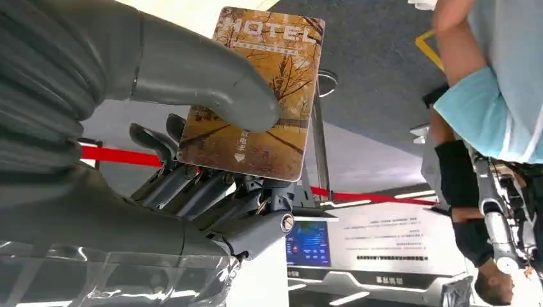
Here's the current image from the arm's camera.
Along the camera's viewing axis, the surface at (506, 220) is 1.37 m out.
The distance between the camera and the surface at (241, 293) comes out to 3.10 m.
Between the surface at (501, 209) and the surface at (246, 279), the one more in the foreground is the surface at (501, 209).
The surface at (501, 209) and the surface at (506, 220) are 0.06 m apart.
